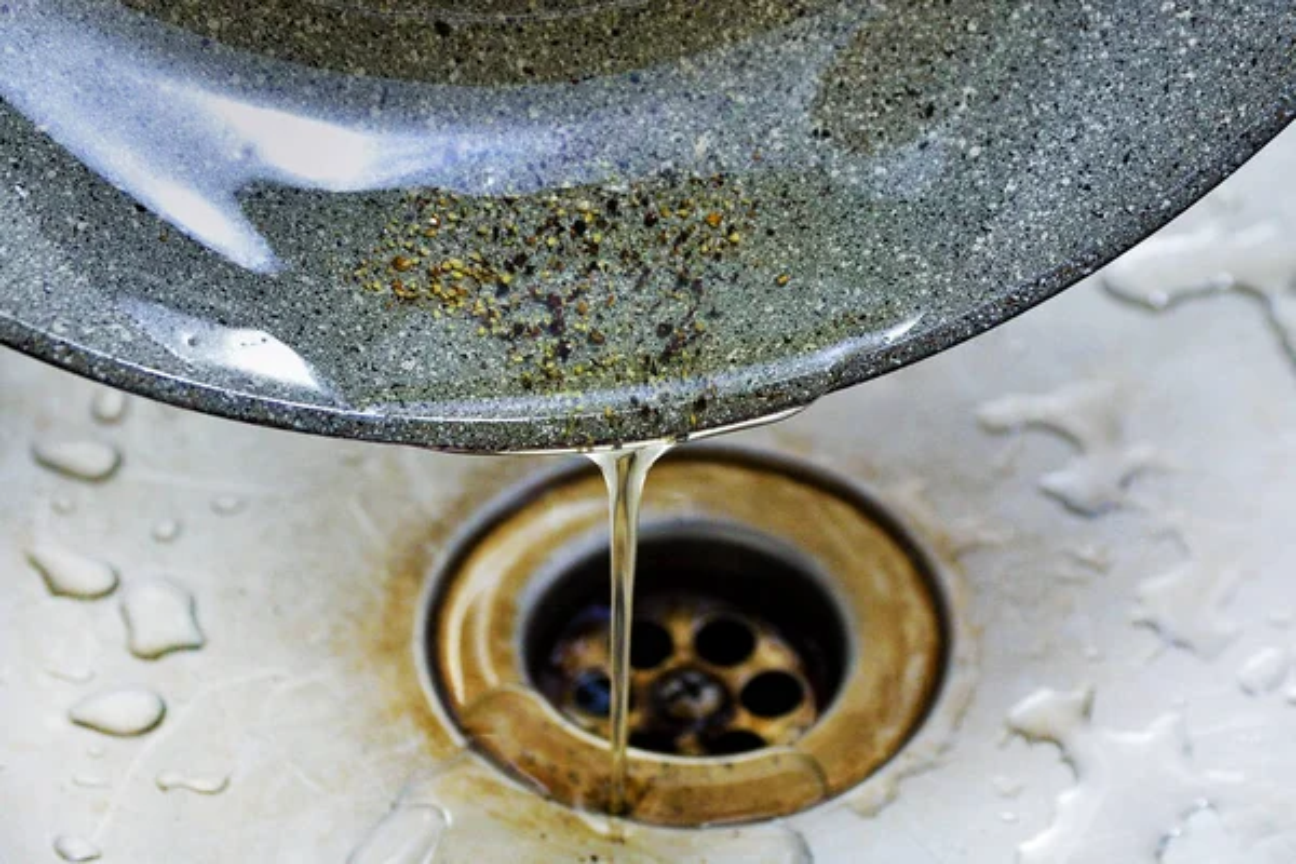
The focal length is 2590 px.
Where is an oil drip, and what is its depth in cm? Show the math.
Pixel: (625, 551)
Endpoints: (616, 815), (633, 448)
Size in pixels = √((633 − 616)² + (815 − 448)²) = 367 px
Actual size ≈ 4.8 cm
Depth = focal length × actual size ÷ size in pixels = 2590 × 4.8 ÷ 367 = 33.9 cm
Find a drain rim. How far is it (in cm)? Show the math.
Pixel: (815, 776)
Endpoints: (417, 621), (970, 681)
Size in pixels = √((970 − 417)² + (681 − 621)²) = 556 px
Actual size ≈ 8.0 cm
Depth = focal length × actual size ÷ size in pixels = 2590 × 8.0 ÷ 556 = 37.3 cm
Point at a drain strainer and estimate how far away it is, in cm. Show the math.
Pixel: (709, 646)
Endpoints: (428, 638), (942, 638)
Size in pixels = 942 − 428 = 514 px
Actual size ≈ 7.6 cm
Depth = focal length × actual size ÷ size in pixels = 2590 × 7.6 ÷ 514 = 38.3 cm
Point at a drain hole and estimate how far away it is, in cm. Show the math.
Pixel: (696, 640)
Endpoints: (523, 636), (843, 644)
Size in pixels = √((843 − 523)² + (644 − 636)²) = 320 px
Actual size ≈ 4.8 cm
Depth = focal length × actual size ÷ size in pixels = 2590 × 4.8 ÷ 320 = 38.9 cm
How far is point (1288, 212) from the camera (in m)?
0.422
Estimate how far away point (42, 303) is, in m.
0.282
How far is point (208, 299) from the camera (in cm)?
29.4
